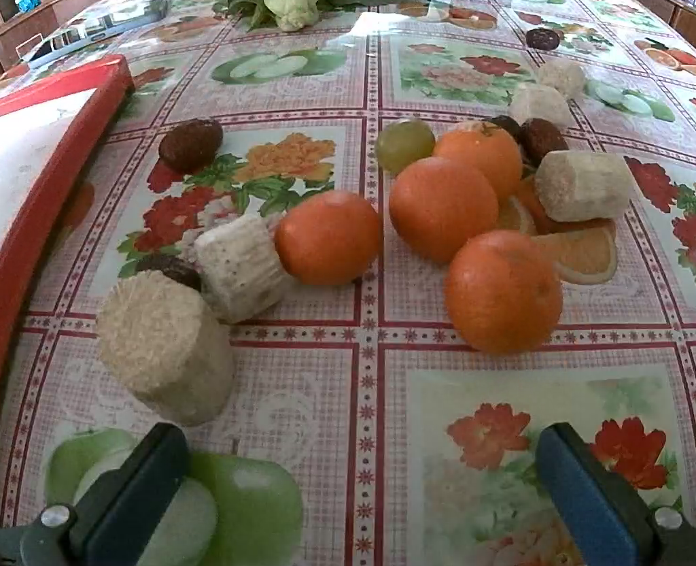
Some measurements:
(1) Next, the distance between pixel <344, 452> and pixel <15, 411>. In m, please. A rough figure will do.
Solution: about 0.12 m
(2) Would you say pixel <242, 467> sits under 0.04 m away from the camera? Return a boolean.
Solution: false
(3) Is the camera more than 0.09 m away from pixel <32, 118>? Return a boolean.
Solution: true
(4) Estimate depth: pixel <15, 411>. In m, please. A rough figure will do.
Solution: about 0.11 m
